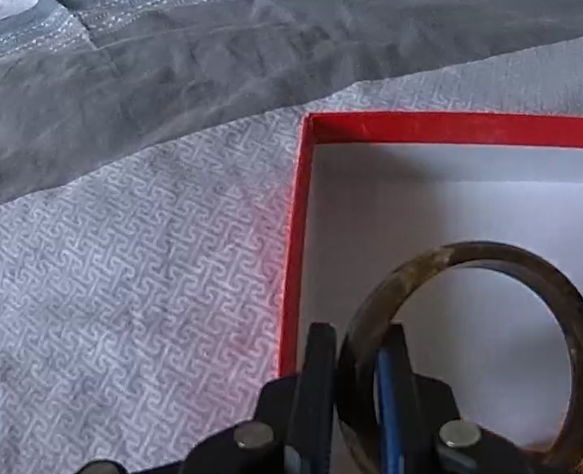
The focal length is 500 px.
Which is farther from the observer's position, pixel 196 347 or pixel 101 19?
pixel 101 19

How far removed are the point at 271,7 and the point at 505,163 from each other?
7.68 inches

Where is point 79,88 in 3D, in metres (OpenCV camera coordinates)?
(-0.130, -0.087, 0.274)

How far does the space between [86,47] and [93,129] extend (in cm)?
9.5

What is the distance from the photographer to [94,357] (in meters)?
0.176

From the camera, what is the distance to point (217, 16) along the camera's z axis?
0.994 feet

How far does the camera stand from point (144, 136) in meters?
0.238

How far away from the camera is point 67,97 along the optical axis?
0.270 meters

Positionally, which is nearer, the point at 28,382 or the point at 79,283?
the point at 28,382

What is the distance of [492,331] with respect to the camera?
0.546ft

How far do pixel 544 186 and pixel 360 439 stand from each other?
14.3 cm

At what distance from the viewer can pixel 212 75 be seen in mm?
262

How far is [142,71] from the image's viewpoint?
0.901 ft

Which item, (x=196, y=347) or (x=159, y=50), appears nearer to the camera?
(x=196, y=347)

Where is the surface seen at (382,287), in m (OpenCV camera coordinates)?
(0.022, 0.013, 0.121)

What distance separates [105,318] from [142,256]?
0.030 metres

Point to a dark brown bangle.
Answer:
(576, 303)

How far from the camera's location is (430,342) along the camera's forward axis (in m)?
0.167
